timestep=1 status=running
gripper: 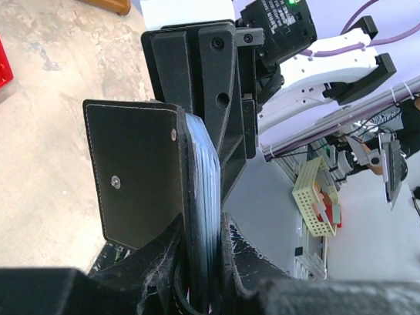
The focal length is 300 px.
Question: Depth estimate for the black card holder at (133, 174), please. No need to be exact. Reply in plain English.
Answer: 171 millimetres or so.

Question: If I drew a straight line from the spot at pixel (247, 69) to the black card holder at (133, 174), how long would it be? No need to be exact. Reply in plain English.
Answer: approx 110 millimetres

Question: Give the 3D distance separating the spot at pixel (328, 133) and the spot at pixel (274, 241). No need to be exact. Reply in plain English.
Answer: Around 362 millimetres, point to point.

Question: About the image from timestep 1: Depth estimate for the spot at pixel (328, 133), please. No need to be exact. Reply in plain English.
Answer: About 898 millimetres from the camera.

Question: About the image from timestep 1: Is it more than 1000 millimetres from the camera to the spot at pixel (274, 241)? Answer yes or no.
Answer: no

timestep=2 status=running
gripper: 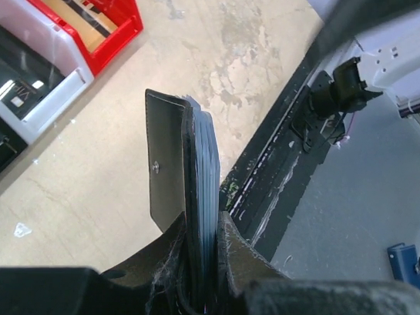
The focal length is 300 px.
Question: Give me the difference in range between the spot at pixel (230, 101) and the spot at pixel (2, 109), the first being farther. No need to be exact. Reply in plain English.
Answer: Something like 238 millimetres.

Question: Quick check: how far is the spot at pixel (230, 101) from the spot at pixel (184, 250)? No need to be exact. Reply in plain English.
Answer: The distance is about 477 millimetres.

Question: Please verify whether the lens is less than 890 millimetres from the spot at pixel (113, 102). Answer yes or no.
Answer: yes

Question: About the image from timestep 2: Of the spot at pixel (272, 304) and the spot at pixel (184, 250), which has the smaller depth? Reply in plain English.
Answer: The spot at pixel (272, 304) is in front.

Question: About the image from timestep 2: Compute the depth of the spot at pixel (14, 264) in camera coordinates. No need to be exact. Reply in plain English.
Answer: Somewhere near 348 millimetres.

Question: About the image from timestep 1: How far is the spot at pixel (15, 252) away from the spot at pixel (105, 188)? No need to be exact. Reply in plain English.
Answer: Best guess: 290 millimetres.

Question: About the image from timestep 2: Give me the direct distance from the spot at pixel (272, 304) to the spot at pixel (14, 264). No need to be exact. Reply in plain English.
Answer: Around 408 millimetres, point to point.

